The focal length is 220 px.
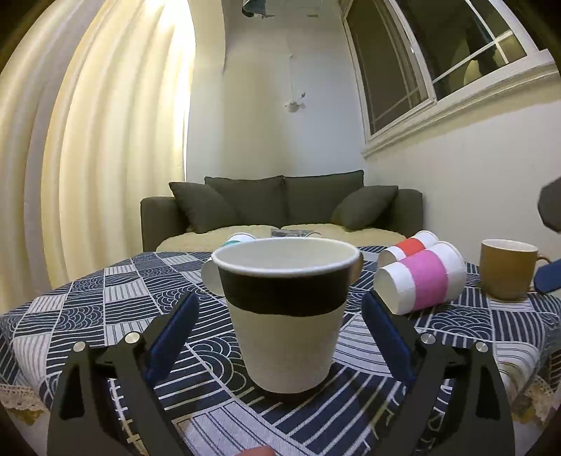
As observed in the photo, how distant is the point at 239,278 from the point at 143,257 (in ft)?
1.698

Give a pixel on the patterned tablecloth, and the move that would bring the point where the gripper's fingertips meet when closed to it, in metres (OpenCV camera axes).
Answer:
[105,301], offset (-0.245, 0.057, 0.084)

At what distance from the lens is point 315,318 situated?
0.087 meters

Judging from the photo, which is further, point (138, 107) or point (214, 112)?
point (214, 112)

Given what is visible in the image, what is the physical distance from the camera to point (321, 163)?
4.823 feet

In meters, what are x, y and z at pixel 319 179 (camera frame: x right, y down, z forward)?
(0.243, -0.357, 1.342)

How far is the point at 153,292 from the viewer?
0.269 metres

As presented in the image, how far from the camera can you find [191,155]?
4.864ft

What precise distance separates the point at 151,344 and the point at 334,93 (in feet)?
5.928

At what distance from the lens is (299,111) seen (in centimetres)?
142.1

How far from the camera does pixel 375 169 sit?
1316 mm

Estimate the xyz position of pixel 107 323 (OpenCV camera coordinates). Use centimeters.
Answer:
(-18.8, 9.6, 16.2)

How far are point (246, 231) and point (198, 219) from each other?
24.9 centimetres

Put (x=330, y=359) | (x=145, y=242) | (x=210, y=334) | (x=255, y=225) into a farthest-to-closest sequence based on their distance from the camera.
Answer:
(x=255, y=225) → (x=145, y=242) → (x=210, y=334) → (x=330, y=359)

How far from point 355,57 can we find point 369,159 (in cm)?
91.6

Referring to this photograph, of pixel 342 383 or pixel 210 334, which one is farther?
pixel 210 334

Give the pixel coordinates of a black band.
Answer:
(285,295)

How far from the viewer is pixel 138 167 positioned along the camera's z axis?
3.356ft

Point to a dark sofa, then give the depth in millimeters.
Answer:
(280, 207), 1347 millimeters

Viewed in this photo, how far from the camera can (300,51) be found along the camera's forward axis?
133.1 cm
